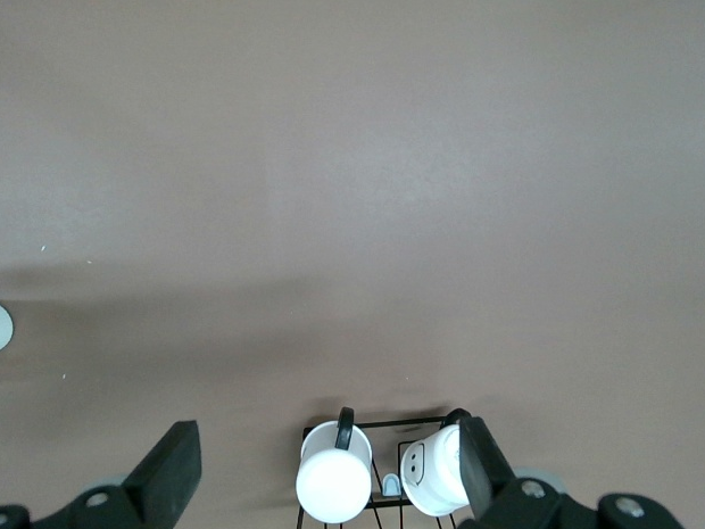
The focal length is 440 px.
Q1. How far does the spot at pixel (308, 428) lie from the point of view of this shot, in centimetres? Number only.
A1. 64.6

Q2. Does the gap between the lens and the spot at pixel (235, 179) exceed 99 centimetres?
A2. no

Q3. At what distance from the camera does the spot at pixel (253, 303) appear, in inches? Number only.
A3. 24.6

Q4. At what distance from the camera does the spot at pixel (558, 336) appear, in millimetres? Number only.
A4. 636

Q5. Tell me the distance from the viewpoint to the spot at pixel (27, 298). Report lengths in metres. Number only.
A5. 0.619

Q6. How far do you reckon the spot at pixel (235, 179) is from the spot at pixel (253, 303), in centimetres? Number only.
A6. 17.3

